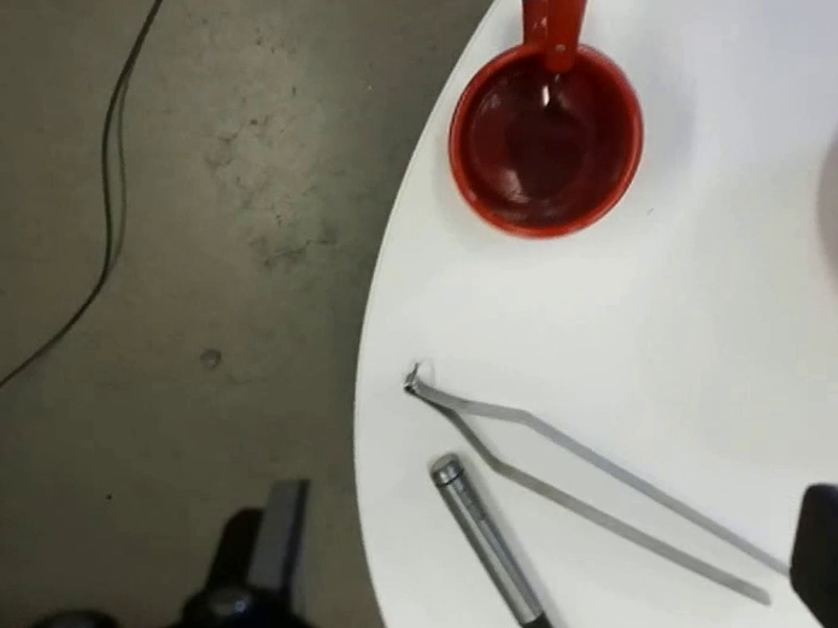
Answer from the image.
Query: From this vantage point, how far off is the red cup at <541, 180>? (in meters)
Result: about 0.472 m
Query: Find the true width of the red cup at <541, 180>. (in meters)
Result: about 0.092 m
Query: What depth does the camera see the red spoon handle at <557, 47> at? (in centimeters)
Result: about 39.3 cm
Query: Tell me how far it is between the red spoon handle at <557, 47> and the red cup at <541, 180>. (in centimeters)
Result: about 8.8 cm
